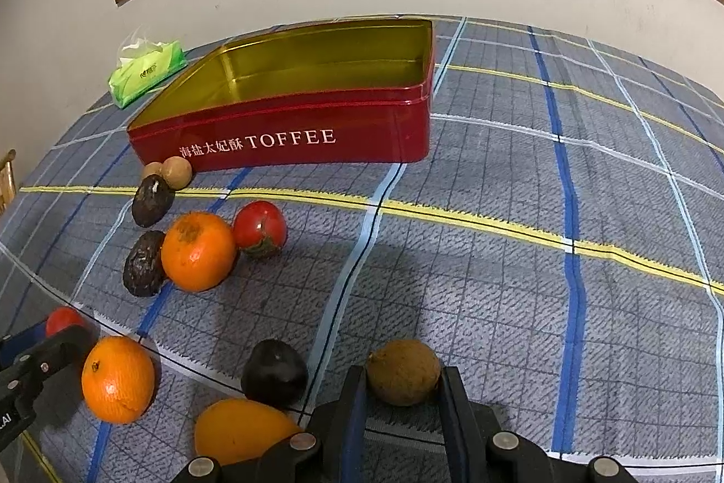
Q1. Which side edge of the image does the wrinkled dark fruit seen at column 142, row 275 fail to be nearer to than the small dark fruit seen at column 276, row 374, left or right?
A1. right

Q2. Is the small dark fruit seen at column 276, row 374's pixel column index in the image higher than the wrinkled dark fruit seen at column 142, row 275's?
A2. yes

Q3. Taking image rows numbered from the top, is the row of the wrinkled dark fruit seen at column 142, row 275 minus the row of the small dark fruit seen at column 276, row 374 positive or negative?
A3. negative

